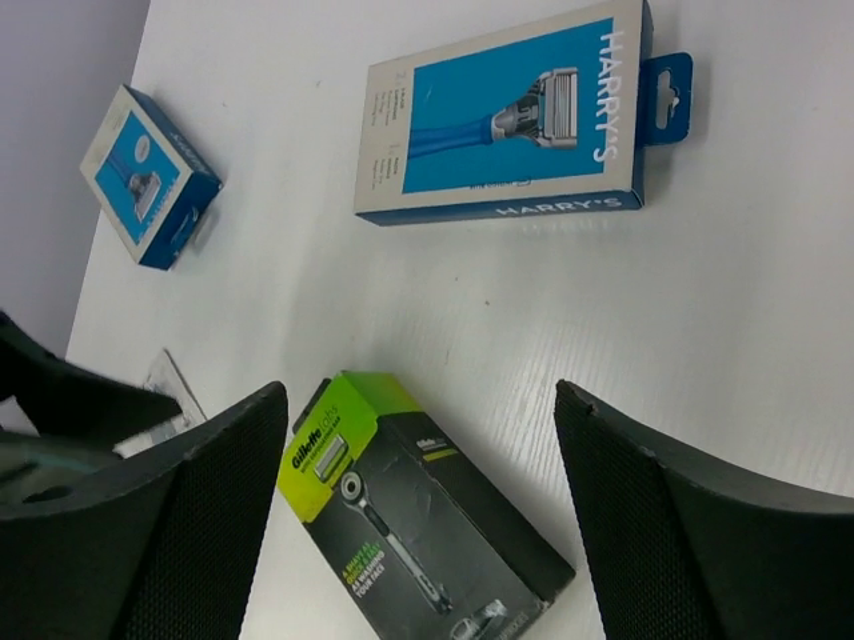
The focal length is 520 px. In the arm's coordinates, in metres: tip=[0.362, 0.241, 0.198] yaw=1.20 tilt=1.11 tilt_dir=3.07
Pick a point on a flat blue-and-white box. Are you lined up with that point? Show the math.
Flat blue-and-white box: pixel (514, 119)
Spot straight below the gripper: (585, 399)
Offset right in the picture ≈ -0.023 m
Offset up in the picture ≈ 0.166 m
Picture right, in the arm's axes = (cos(yaw), sin(yaw)) = (cos(1.20), sin(1.20)) = (0.362, 0.932)
Picture up, in the arm's axes = (-sin(yaw), cos(yaw)) = (-0.932, 0.362)
Move = offset right × picture right + offset up × picture up = -0.023 × (0.362, 0.932) + 0.166 × (-0.932, 0.362) = (-0.163, 0.039) m
Goal = tip + move = (0.362, 0.241) + (-0.163, 0.039) = (0.199, 0.280) m
Distance to move = √((-0.163)² + 0.039²) = 0.168 m
Lined up (within 0.02 m)? 0.168 ≥ 0.02, so no
